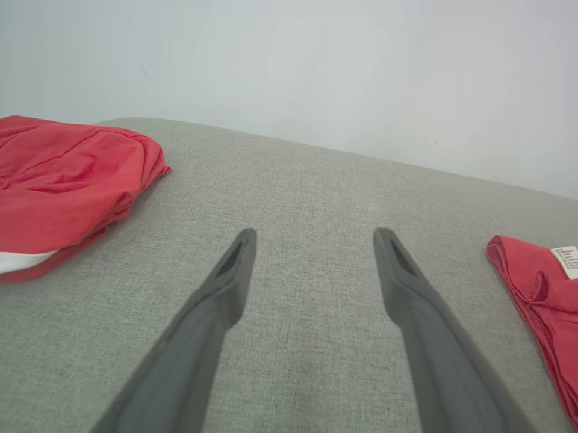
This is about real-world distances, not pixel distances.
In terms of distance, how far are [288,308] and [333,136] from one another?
0.47 meters

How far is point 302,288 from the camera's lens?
0.661 feet

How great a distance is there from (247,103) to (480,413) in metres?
0.60

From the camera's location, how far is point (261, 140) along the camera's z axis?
415mm

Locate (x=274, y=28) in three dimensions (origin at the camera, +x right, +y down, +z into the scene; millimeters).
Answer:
(-24, -322, 506)

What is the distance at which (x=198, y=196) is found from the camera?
272mm

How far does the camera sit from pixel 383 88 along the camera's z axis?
0.53m

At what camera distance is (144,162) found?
0.869ft

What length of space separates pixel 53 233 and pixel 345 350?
0.19m

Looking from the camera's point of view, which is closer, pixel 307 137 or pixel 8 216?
pixel 8 216

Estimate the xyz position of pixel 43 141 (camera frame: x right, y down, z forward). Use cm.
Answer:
(-22.3, -6.9, 27.5)

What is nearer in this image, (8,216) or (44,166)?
(8,216)

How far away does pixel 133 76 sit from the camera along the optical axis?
0.57 meters

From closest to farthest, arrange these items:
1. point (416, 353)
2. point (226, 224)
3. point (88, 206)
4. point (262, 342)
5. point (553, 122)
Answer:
point (416, 353) → point (262, 342) → point (88, 206) → point (226, 224) → point (553, 122)

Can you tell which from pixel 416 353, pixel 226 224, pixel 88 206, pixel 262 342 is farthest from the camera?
pixel 226 224

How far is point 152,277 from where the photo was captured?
7.83 inches

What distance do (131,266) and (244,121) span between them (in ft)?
1.48

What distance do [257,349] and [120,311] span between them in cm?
8.7

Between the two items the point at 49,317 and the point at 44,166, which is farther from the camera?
the point at 44,166

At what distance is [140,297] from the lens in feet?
0.61

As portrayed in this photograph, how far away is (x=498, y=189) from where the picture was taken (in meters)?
0.40

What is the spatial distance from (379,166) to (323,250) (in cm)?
21.9

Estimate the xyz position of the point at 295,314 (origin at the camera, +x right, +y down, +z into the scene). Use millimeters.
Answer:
(5, 64, 187)
